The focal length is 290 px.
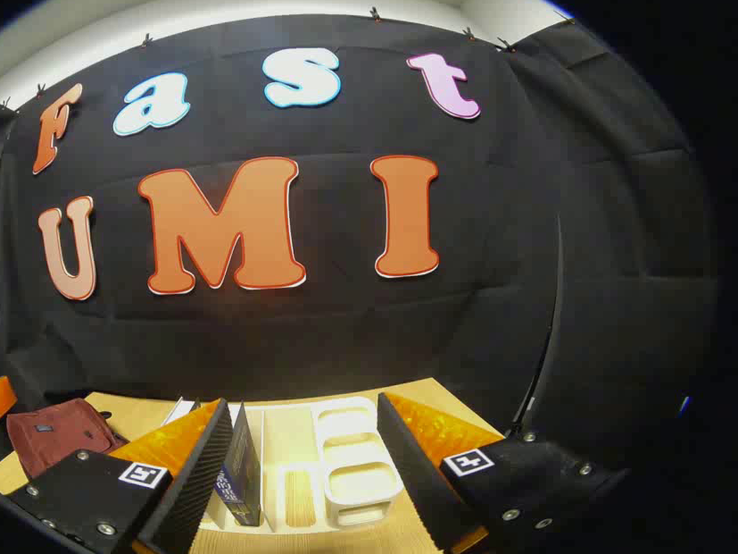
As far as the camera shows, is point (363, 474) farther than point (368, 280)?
No

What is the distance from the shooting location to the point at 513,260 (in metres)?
0.751

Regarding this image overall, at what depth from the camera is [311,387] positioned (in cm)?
68.9

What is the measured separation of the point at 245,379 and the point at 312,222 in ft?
1.524

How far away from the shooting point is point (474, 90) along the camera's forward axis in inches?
24.90

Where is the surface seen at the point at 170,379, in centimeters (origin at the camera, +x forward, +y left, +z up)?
(57.0, 49.6, -31.5)

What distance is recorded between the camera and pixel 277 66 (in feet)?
1.573

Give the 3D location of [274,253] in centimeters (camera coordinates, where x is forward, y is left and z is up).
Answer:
(55.7, 19.1, 5.5)

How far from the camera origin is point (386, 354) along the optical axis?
72.4 cm

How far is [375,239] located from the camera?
0.621 m

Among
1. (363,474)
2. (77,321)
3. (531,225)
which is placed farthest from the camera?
(531,225)

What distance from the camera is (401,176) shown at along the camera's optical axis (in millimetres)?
603

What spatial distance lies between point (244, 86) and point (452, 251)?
0.664 m

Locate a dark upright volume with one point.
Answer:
(240, 465)

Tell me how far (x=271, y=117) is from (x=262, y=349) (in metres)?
0.604

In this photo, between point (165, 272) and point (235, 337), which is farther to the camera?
point (235, 337)

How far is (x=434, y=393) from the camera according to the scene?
740 millimetres

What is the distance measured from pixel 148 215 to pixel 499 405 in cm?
126.6
